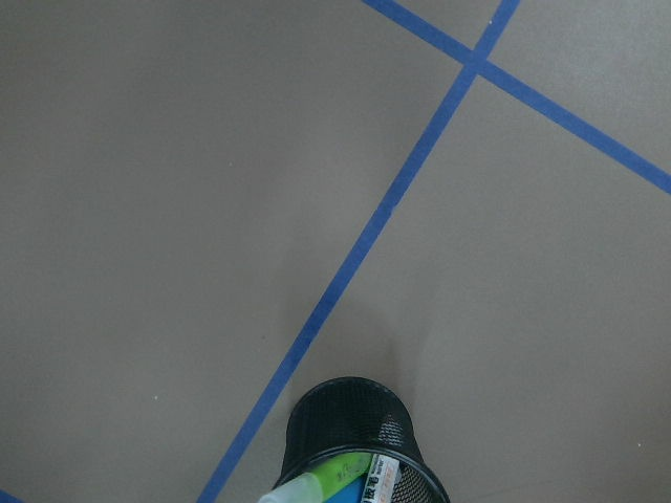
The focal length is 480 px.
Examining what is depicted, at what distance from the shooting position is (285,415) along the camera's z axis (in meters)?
0.313

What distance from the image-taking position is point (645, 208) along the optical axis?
0.999ft

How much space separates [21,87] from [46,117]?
0.023 m

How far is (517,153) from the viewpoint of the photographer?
0.301m

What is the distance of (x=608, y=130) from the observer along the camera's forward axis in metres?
0.300

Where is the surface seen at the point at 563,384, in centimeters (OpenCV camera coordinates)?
(14.8, 8.7, 31.4)

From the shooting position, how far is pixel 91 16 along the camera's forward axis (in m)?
0.290

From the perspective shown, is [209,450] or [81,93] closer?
[81,93]

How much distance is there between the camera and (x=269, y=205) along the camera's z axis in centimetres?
30.1

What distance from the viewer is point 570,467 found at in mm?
318

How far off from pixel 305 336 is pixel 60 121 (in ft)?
0.661

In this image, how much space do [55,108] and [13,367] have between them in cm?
16.6

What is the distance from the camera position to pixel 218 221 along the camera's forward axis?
302 mm

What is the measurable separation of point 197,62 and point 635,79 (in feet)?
0.884

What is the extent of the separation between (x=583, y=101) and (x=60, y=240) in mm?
336

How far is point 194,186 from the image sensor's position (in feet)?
0.983

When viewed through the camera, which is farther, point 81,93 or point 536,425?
point 536,425

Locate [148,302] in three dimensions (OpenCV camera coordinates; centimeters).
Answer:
(-11.8, 3.3, 30.5)

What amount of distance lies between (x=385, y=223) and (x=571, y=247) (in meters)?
0.119

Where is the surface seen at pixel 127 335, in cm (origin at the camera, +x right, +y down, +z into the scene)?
(-13.2, 5.5, 30.7)
